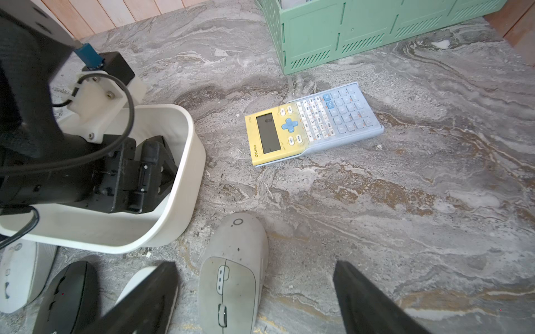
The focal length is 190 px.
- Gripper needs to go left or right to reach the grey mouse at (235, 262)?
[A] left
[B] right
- [A] left
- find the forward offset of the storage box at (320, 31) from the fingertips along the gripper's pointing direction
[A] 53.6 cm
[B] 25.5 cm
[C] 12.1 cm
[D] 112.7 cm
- [B] 25.5 cm
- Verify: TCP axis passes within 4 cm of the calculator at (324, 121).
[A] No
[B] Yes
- [A] No
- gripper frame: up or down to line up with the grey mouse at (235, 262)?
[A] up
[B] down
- [B] down
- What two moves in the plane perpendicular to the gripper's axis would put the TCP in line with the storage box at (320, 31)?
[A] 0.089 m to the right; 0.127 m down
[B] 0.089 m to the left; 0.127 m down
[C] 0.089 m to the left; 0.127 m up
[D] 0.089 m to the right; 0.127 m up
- [D] 0.089 m to the right; 0.127 m up
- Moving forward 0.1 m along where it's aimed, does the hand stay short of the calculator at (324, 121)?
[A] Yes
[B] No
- [A] Yes
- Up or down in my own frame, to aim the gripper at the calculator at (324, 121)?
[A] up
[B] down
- [A] up
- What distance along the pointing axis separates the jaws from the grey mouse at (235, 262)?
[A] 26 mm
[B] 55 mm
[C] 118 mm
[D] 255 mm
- [B] 55 mm
